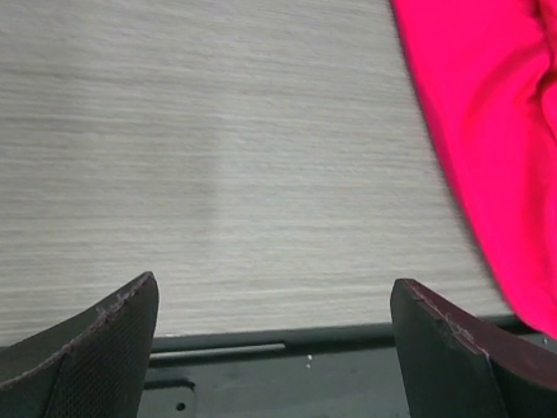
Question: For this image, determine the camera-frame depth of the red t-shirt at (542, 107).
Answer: ~14.4 in

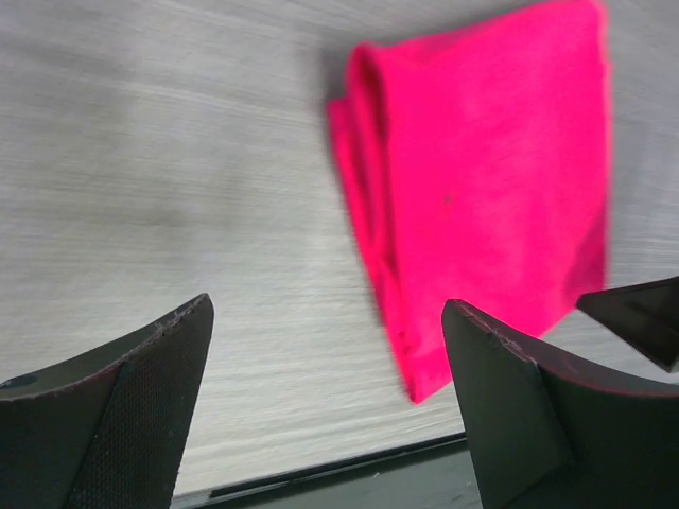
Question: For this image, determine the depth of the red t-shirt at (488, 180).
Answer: ~10.6 in

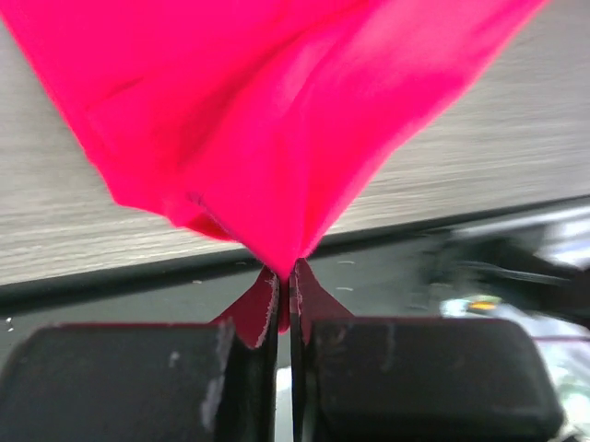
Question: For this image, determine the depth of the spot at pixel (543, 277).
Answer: ~12.7 in

